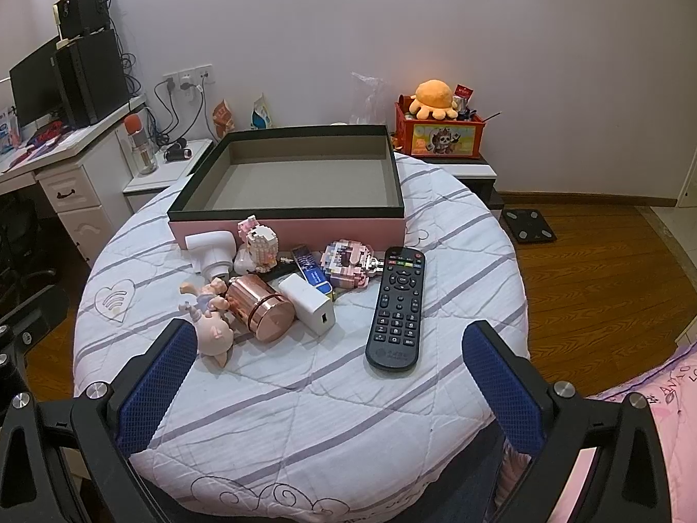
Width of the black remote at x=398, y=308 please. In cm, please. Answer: around 4.3 cm
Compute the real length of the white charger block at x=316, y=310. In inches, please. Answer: around 2.5 in
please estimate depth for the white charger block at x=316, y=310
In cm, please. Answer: around 26.5 cm
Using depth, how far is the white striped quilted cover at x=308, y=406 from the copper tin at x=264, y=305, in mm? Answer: around 94 mm
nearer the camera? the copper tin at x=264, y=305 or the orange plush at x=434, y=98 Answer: the copper tin
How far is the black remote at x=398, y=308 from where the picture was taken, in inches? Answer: around 11.1 in
